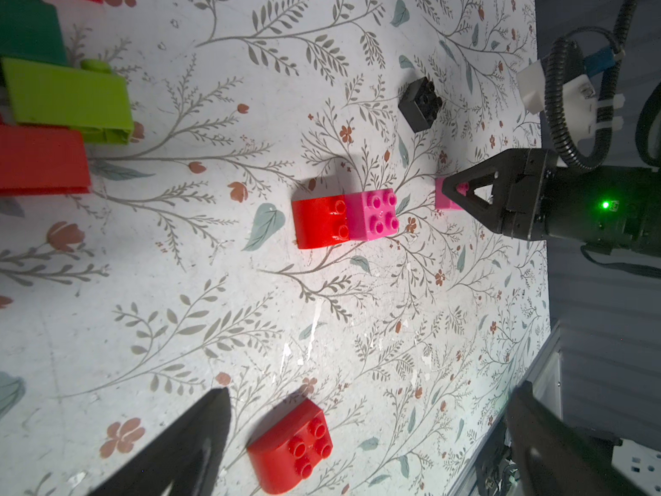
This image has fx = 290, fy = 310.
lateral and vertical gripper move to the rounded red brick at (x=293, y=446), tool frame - Left by 1.7 in, down by 4.0 in.
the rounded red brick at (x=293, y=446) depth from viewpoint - 7.1 in.
